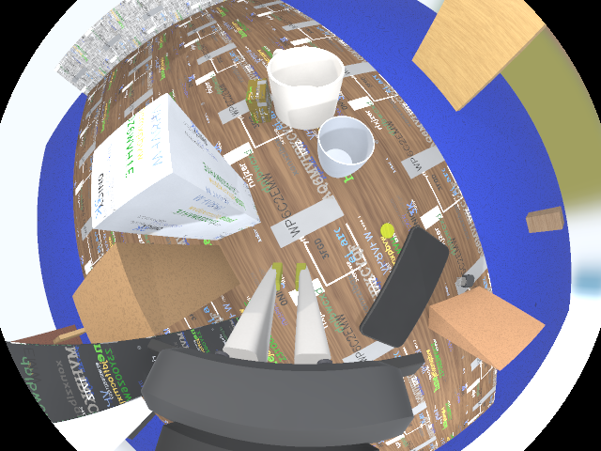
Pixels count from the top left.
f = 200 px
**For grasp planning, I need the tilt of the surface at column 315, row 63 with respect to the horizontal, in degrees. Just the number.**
90

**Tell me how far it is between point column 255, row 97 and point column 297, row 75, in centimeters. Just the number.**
8.4

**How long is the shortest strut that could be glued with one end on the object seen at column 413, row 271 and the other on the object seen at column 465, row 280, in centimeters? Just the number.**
3.5

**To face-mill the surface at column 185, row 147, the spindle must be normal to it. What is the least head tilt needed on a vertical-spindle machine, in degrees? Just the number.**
90

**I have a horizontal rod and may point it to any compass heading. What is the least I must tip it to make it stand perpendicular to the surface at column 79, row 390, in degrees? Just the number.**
0

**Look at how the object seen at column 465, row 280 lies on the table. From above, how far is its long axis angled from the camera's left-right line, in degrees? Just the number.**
5

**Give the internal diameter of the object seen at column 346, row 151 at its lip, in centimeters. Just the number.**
5.4

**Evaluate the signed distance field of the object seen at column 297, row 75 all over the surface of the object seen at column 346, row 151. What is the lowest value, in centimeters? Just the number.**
3.0

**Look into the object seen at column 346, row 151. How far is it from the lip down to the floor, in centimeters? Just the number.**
5.8

